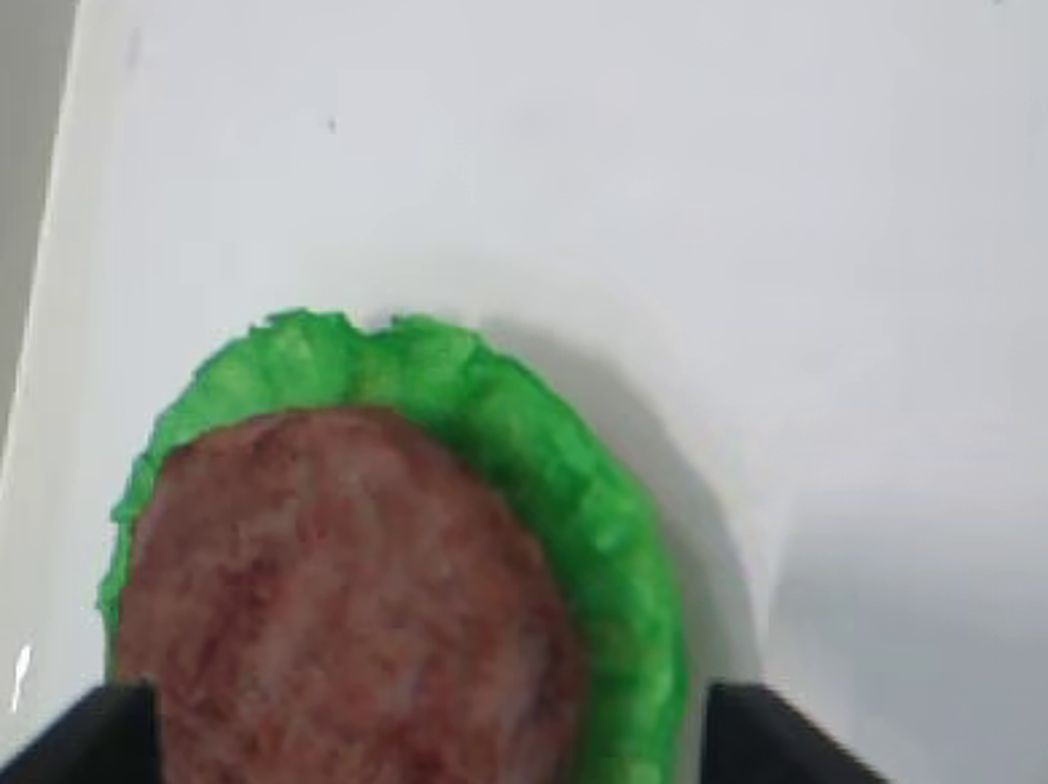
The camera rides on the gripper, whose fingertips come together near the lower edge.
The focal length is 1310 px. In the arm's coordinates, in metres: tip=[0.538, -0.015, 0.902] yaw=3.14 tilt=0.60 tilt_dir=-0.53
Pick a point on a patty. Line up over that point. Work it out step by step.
Patty: at (345, 616)
Where the gripper would land: (762, 605)
Error right in the picture ~ -0.047 m
Error up in the picture ~ 0.001 m
Picture right, in the arm's axes = (cos(yaw), sin(yaw)) = (cos(3.14), sin(3.14)) = (-1.000, 0.002)
Picture up, in the arm's axes = (-sin(yaw), cos(yaw)) = (-0.002, -1.000)
Move = error right * picture right + error up * picture up = -0.047 * (-1.000, 0.002) + 0.001 * (-0.002, -1.000) = (0.047, -0.001) m
Target = tip + move = (0.538, -0.015) + (0.047, -0.001) = (0.585, -0.016) m
Distance to move = sqrt(0.047**2 + (-0.001)**2) = 0.047 m
Lined up to begin with (within 0.02 m)? 0.047 >= 0.02, so no
